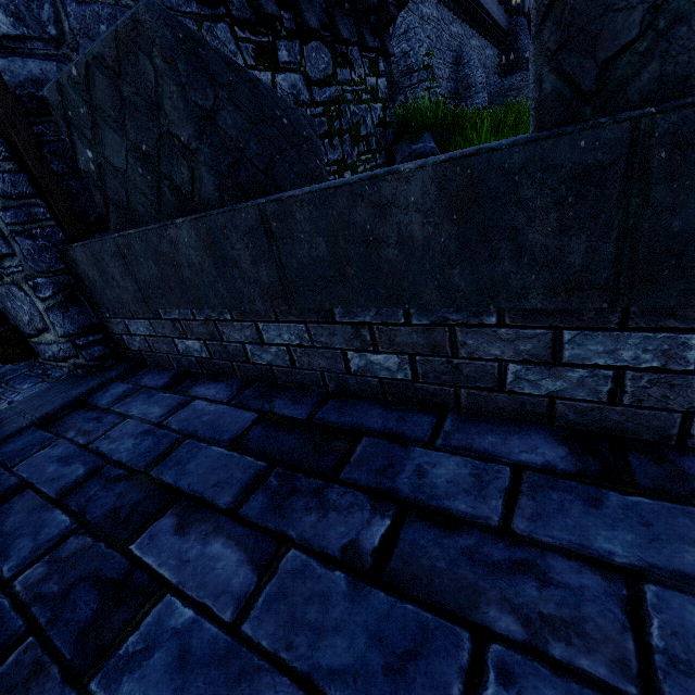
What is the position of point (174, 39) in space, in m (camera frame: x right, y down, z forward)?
(-0.89, -1.57, 1.78)

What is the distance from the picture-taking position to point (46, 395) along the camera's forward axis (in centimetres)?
278

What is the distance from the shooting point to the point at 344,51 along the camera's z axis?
6348 millimetres

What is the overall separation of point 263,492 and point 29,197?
2.96 m

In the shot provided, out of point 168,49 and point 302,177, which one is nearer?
point 168,49

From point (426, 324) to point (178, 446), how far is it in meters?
1.42

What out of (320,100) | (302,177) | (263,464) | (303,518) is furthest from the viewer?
(320,100)

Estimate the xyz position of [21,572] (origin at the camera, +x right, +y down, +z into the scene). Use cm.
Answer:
(-127, 88, 135)

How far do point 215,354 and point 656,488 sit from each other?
7.63 ft

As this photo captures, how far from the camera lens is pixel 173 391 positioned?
242 centimetres

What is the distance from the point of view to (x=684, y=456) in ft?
3.85

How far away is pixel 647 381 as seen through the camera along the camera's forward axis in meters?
1.16

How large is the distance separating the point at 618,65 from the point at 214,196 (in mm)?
1903

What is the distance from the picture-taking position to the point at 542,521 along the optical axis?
1.07m

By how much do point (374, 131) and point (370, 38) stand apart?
1.57 meters

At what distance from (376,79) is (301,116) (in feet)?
20.5

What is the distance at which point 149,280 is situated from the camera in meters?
2.34

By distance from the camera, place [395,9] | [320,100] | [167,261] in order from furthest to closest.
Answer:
1. [395,9]
2. [320,100]
3. [167,261]

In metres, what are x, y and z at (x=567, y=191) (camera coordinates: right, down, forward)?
(0.64, -0.45, 1.01)

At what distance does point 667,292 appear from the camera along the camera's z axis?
1.01 meters

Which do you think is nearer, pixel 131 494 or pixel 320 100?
pixel 131 494

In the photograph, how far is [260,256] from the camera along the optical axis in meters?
1.74

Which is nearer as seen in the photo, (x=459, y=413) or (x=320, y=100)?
(x=459, y=413)
